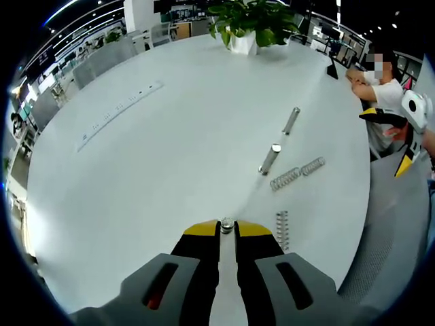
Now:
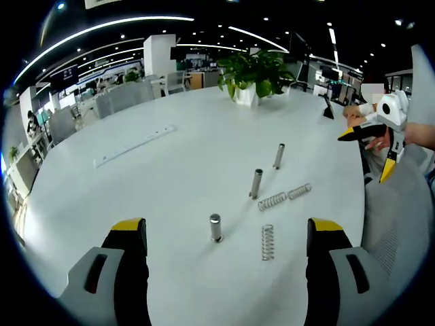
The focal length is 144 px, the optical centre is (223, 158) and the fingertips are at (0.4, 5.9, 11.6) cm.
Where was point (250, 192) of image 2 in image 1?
[261, 168]
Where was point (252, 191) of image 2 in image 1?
[263, 168]
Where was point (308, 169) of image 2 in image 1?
[318, 139]
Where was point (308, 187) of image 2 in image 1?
[321, 160]
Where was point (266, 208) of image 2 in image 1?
[279, 188]
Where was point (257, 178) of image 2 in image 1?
[273, 155]
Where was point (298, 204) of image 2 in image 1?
[312, 181]
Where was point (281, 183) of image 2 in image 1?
[292, 152]
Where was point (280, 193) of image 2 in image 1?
[293, 169]
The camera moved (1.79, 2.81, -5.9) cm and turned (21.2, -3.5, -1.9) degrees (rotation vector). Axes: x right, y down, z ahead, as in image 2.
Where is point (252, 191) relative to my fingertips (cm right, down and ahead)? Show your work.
Same point in image 1: (263, 168)
Lens distortion: small
Without the rotation = (263, 168) rotated by (-21.2, 3.5, 1.9) degrees = (276, 228)
Parallax in y = 228 − 191 = 37 px
Pixels from centre = 228 − 158 = 70 px
Depth = (focal length × move down − pixels from centre × move ahead) ÷ parallax = (144 × 2.81 − 70 × (-5.9)) ÷ 37 = (404.64 − (-413)) ÷ 37 = 817.64 ÷ 37 = 22.1 cm
Right of the camera ≈ 4.6 cm
Down from the camera ≈ 5.3 cm
Offset = (right, down, depth) − fingertips = (4.6, 5.3, 22.1) − (0.4, 5.9, 11.6) = (4.2, -0.6, 10.5) cm
Between the fingers? no
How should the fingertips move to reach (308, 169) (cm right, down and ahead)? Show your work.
Same point in image 1: (318, 139)
Lens distortion: too large to triangulate
Estimated depth ≈ 29.5 cm
Right of the camera ≈ 19.8 cm
Down from the camera ≈ 2.5 cm
Offset = (right, down, depth) − fingertips = (19.8, 2.5, 29.5) − (0.4, 5.9, 11.6) = (19.4, -3.4, 17.9) cm
Between the fingers? no
